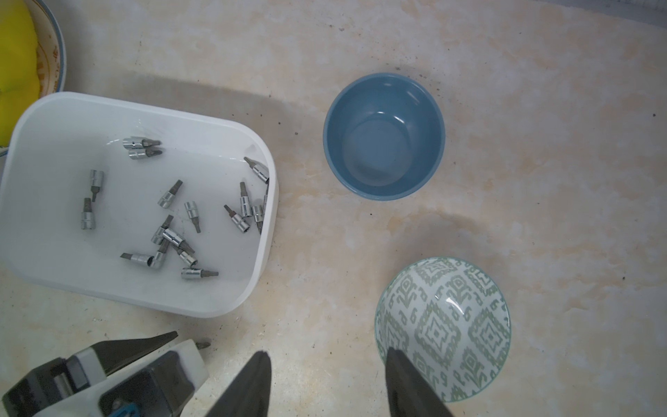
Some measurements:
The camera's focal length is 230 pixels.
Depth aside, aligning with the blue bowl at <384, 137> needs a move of 58mm to the right and 47mm up.
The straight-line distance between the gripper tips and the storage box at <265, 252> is 132mm.
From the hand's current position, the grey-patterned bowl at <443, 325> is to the right.
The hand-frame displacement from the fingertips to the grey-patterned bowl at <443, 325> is 119mm to the right, 115mm down and 111mm forward.
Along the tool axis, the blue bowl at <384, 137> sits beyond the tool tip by 207mm.
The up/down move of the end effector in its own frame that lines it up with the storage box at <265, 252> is 32mm down.
